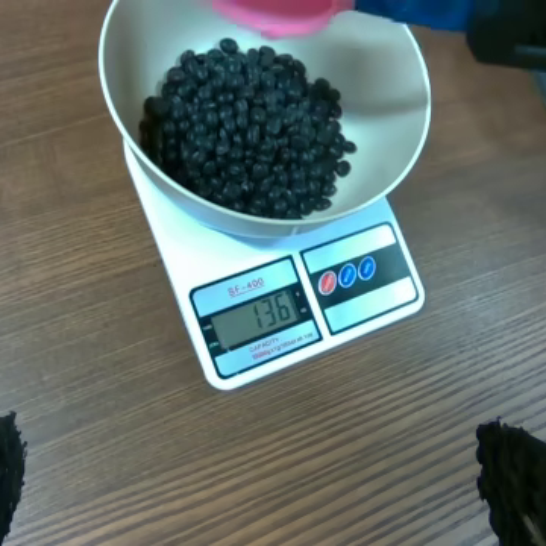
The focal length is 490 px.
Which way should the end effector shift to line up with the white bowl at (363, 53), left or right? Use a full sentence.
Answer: Relative to my fingers, the white bowl is on my right.
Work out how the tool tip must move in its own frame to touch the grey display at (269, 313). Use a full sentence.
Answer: The gripper should go 0.4 centimeters to the right, 7.8 centimeters down and 18.4 centimeters forward.
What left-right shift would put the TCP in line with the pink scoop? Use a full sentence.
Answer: I need to move sideways to line up with the pink scoop, and the move is 0.9 centimeters to the right.
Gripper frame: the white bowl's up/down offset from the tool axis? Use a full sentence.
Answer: The up/down move of the end effector in its own frame that lines it up with the white bowl is 6.2 centimeters up.
